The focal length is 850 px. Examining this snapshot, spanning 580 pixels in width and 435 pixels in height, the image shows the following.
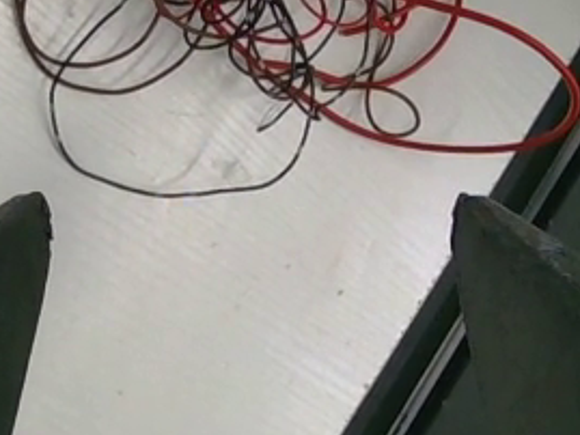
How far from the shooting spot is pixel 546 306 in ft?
0.345

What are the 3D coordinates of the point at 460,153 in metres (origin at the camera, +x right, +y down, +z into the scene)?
(0.079, -0.030, 0.396)

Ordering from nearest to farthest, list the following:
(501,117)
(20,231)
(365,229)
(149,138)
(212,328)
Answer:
(20,231) < (149,138) < (212,328) < (365,229) < (501,117)

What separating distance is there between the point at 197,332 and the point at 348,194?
0.287ft

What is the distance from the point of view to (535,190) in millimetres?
425

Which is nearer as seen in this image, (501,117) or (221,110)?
(221,110)

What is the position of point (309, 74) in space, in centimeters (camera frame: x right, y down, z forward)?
(0.8, -6.0, 35.1)

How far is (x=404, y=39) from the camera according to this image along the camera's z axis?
0.372m

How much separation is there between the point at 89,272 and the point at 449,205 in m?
0.170

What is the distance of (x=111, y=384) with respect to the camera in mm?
334

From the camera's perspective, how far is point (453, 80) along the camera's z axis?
389 millimetres

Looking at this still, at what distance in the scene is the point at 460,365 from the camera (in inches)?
16.39

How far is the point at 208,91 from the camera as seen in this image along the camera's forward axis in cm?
33.3

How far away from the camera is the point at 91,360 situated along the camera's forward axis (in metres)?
0.329

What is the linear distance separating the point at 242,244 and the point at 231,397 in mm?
64

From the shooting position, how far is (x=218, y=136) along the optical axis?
338 mm

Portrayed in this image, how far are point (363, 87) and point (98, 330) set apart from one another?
150 millimetres

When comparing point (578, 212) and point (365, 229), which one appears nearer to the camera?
point (365, 229)

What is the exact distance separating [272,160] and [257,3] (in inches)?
2.56

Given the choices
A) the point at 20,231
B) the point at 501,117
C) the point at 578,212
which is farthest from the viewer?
the point at 578,212

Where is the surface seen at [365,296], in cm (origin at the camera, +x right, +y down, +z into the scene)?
(3.3, 3.4, 38.4)

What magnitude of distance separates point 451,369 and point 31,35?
0.248m

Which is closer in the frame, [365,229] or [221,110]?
[221,110]
